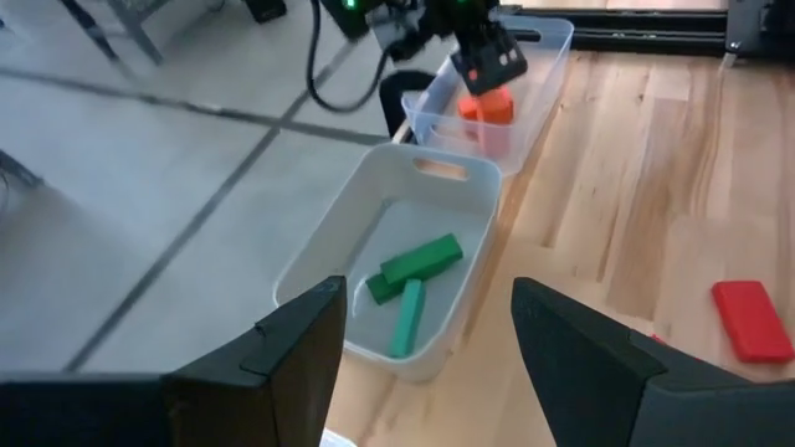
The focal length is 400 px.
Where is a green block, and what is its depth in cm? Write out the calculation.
Position in the image: (426, 261)
Opposite edges: (385, 280), (459, 247)
Apparent size = √((459 − 385)² + (280 − 247)²) = 81 px
Real size ≈ 7.4 cm
Depth = focal length × real size / apparent size = 400 × 7.4 / 81 = 36.5 cm
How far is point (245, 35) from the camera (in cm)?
310.6
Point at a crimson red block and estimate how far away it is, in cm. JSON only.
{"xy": [752, 323], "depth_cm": 29.5}
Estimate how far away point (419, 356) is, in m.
0.277
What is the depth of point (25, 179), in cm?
239.2
